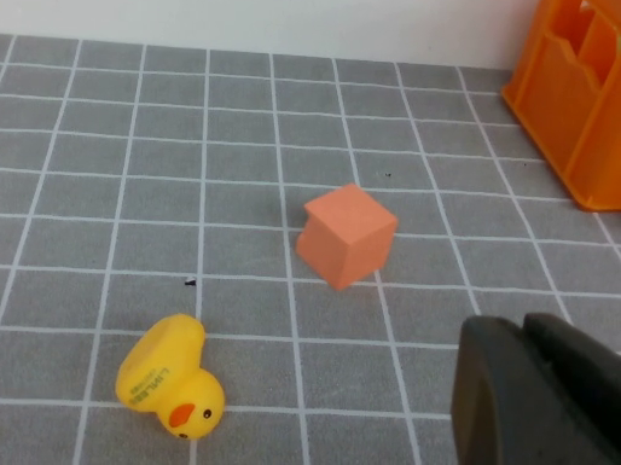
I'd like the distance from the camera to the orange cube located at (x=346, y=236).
Looks like 37.6 centimetres.
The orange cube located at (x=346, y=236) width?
I'd put it at 5.7 centimetres.
